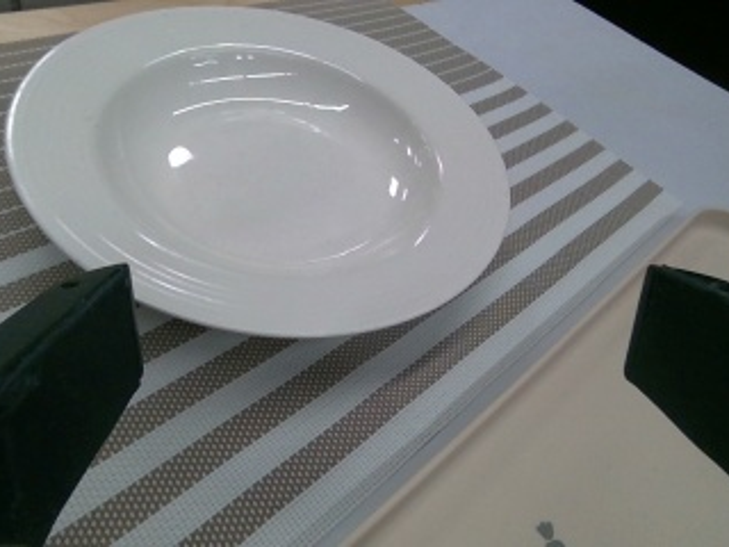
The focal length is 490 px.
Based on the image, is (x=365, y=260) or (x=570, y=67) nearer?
(x=365, y=260)

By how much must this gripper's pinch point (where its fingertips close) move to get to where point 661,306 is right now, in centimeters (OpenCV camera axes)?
(4.8, -0.1, -2.5)

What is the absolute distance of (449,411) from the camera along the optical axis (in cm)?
19.2

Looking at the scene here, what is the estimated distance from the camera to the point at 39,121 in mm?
181

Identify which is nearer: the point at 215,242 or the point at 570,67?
the point at 215,242

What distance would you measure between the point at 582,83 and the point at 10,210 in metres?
0.41

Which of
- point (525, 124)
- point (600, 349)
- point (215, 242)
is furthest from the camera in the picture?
point (525, 124)

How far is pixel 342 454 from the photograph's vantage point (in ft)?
0.56

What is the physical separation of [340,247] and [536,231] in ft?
0.38

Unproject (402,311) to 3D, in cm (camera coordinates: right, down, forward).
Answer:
(1.3, 1.3, 17.1)

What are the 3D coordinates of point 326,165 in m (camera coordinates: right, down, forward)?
(-0.020, -0.056, 0.253)

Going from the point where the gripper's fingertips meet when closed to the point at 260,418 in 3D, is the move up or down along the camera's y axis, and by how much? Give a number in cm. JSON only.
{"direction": "down", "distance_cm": 4.4}

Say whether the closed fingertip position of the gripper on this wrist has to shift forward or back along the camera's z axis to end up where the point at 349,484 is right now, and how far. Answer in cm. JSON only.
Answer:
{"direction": "forward", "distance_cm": 5.1}

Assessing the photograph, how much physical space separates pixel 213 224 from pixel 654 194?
0.28m

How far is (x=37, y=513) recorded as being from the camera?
58 mm

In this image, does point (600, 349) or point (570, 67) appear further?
point (570, 67)

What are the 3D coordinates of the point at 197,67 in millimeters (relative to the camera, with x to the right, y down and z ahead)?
(-87, -107, 248)

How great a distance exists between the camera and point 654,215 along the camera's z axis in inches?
12.35

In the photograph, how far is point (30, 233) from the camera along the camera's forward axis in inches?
7.42

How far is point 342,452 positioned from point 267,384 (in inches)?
1.41

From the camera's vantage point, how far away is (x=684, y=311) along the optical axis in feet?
0.28

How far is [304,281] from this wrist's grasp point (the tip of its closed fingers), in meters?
0.07

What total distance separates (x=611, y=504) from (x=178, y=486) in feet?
0.50

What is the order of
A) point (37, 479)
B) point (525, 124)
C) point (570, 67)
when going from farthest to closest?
point (570, 67) > point (525, 124) > point (37, 479)

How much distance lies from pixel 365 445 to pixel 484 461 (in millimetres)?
43

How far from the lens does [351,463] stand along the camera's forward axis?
168mm

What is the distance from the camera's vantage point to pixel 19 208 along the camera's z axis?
19.4 centimetres
